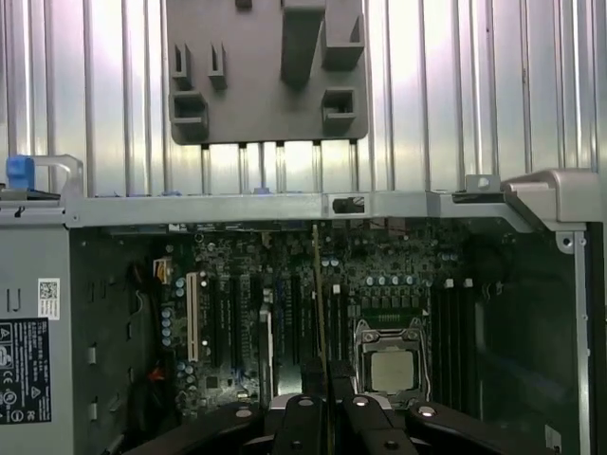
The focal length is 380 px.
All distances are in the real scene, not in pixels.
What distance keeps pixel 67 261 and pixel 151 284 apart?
0.108 m

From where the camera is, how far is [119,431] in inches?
11.44

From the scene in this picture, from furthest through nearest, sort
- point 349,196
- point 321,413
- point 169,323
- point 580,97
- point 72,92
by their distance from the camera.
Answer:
point 580,97 > point 72,92 > point 169,323 > point 349,196 > point 321,413

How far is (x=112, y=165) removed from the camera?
39.3 centimetres

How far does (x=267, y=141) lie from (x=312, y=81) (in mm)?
80

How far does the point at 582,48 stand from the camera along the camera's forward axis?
423mm

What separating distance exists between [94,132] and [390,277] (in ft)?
1.134

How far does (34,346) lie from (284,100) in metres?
0.306

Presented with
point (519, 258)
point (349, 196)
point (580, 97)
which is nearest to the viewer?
point (349, 196)

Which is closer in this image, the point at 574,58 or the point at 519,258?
the point at 519,258

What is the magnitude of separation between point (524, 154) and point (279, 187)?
0.911 feet

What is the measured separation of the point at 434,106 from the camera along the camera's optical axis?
0.413 meters

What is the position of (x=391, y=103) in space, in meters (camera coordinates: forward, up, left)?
(0.410, 0.141, -0.096)

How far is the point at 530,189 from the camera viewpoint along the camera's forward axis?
0.818ft

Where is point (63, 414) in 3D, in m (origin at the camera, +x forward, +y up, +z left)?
(0.228, -0.112, 0.148)

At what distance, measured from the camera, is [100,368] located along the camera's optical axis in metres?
0.265

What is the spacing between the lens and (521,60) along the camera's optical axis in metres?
0.419

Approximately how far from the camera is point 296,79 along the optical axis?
388 mm

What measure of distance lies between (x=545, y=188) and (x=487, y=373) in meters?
0.216

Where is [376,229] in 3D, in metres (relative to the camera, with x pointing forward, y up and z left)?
(0.385, 0.002, -0.074)

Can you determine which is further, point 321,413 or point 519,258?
point 519,258

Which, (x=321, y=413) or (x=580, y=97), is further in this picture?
(x=580, y=97)

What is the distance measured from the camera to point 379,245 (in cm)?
38.9
